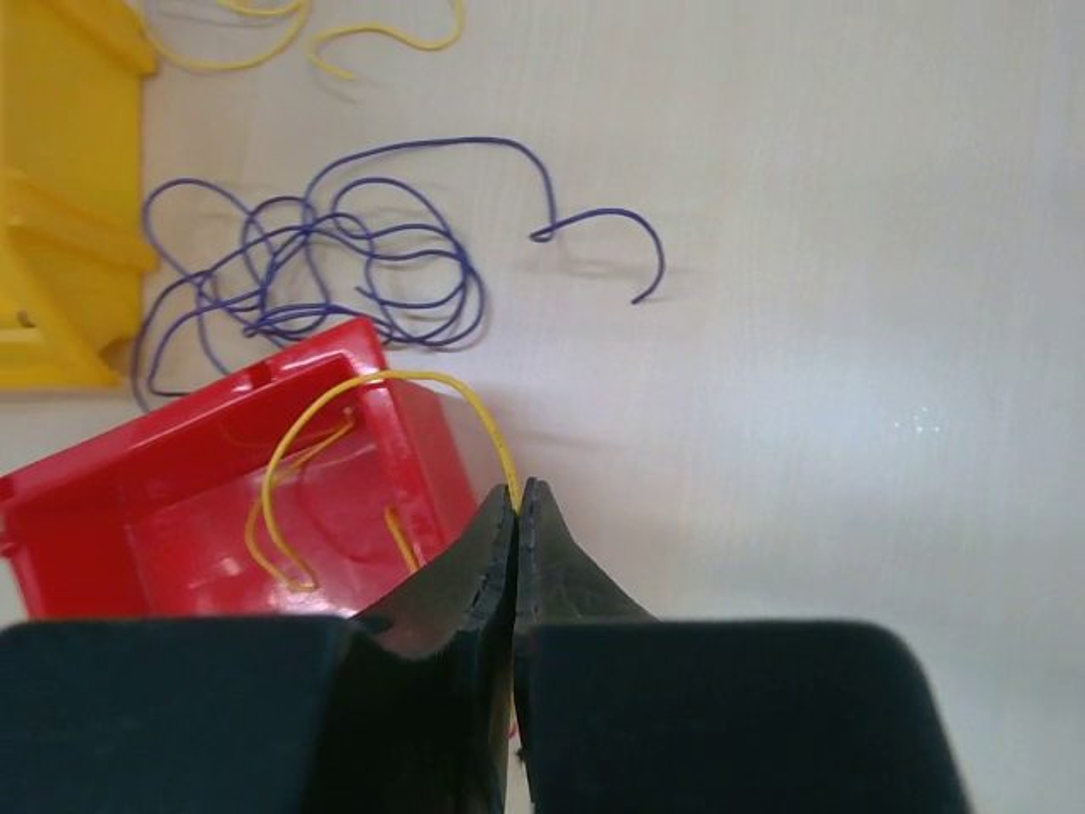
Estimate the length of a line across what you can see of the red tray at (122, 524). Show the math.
True span ~ 15.7 cm
Opposite edges: (29, 612), (447, 423)
Apparent span = sqrt((447 - 29)**2 + (612 - 423)**2) = 459 px
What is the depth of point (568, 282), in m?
0.257
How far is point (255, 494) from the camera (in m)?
0.262
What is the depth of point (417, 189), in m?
0.269
